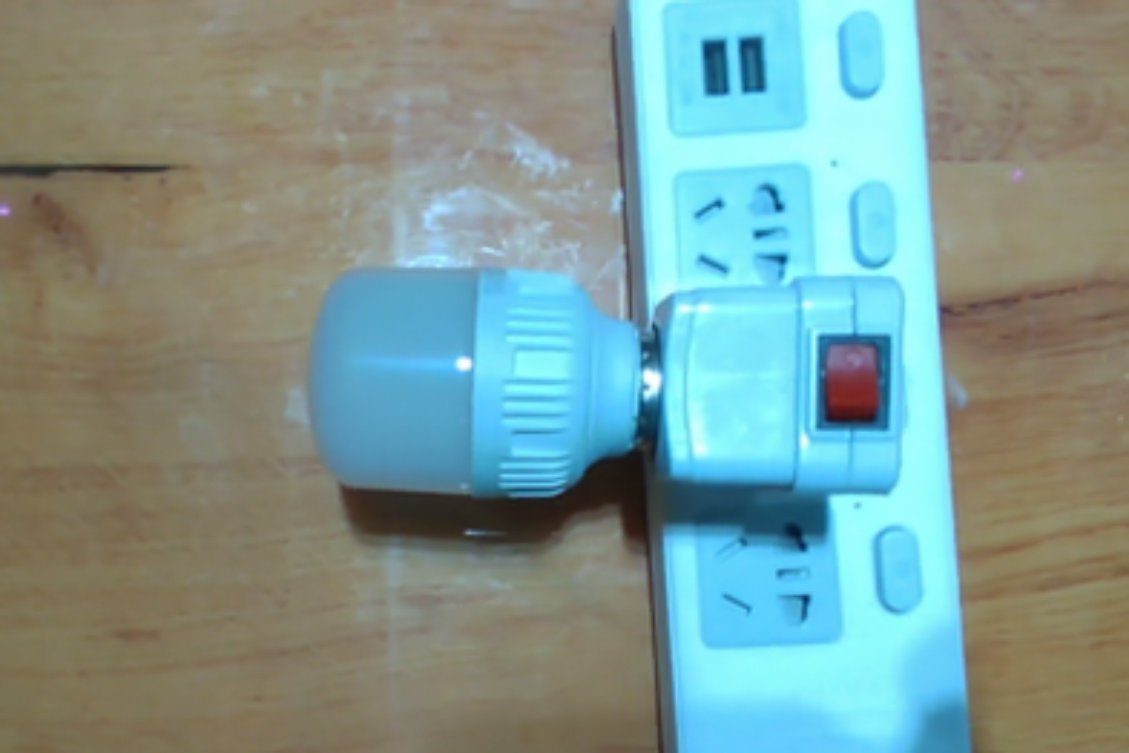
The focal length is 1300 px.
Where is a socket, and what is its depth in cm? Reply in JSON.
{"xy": [742, 205], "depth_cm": 31.7}
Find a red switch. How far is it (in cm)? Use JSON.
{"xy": [848, 369], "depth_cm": 25.0}
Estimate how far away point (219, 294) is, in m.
0.352
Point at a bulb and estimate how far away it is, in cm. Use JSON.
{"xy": [472, 366], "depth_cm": 26.0}
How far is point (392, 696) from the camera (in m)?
0.348
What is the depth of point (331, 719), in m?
0.349
